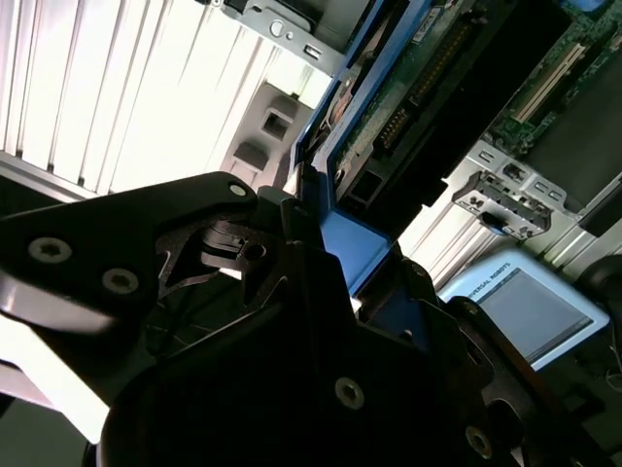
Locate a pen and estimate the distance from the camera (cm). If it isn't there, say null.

null

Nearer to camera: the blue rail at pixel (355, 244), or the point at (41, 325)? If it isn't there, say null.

point at (41, 325)

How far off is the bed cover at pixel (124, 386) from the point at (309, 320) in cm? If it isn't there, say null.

null

